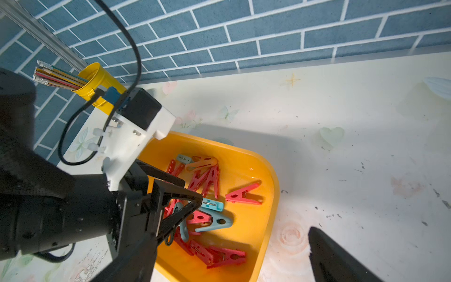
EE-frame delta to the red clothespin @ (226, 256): Left by 0.3 centimetres, down by 13.7 centimetres and forward by 7.0 centimetres.
